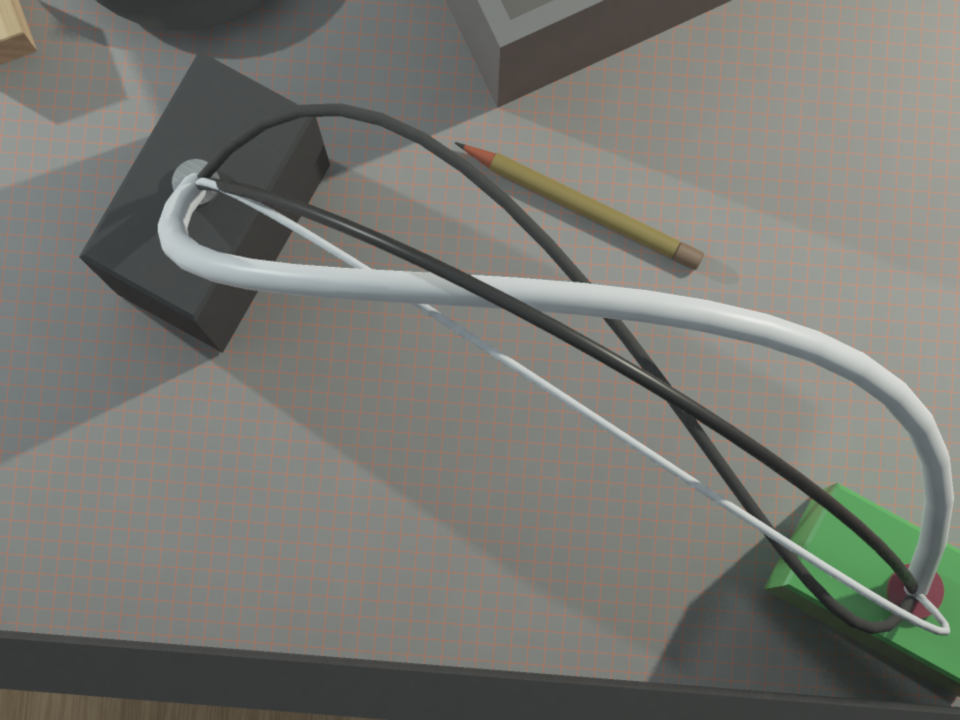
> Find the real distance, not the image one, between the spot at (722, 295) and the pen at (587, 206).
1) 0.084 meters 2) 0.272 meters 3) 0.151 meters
1)
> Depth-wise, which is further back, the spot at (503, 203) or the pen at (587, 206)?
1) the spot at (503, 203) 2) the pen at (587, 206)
2)
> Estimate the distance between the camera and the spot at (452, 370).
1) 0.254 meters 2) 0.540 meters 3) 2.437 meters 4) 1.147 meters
4)
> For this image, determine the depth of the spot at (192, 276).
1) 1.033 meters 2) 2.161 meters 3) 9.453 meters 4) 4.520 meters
1)
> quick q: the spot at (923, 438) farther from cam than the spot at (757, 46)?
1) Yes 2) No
2)
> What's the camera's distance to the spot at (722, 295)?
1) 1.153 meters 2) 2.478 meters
1)
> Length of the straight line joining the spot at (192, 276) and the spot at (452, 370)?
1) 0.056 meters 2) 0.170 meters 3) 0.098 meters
2)
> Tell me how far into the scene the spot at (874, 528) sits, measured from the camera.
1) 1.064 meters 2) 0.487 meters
1)
